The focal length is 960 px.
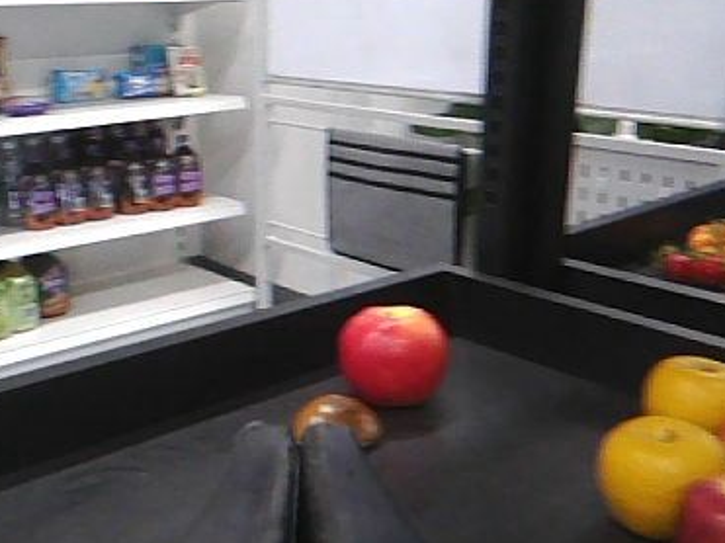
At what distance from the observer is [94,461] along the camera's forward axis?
2.472ft

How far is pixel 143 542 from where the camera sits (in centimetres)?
64.9

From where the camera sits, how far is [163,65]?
2721 mm

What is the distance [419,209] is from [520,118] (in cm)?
105.0

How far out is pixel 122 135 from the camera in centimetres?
261.4

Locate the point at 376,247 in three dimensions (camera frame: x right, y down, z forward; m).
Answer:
(0.029, -0.054, 2.169)

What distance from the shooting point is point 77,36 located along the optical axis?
2.645 metres

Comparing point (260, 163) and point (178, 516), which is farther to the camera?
point (260, 163)

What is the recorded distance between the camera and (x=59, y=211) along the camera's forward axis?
2453mm

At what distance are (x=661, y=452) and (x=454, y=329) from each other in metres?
0.396

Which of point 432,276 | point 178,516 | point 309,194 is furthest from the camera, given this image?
point 309,194

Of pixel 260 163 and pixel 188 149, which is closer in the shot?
pixel 260 163

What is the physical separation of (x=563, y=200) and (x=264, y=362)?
369mm

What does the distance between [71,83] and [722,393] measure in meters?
2.167

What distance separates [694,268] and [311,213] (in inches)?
50.65

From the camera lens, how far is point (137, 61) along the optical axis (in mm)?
2741

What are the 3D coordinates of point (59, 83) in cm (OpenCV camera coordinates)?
(-81.3, -50.7, 254.2)

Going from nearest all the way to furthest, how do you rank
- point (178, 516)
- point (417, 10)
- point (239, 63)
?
point (178, 516)
point (417, 10)
point (239, 63)

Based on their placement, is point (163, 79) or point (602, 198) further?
point (163, 79)

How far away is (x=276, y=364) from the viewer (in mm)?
889

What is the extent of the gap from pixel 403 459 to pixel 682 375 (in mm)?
229

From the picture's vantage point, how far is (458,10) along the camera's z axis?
188.0 cm

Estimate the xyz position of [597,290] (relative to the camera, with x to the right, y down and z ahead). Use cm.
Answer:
(24.6, 2.0, 104.3)
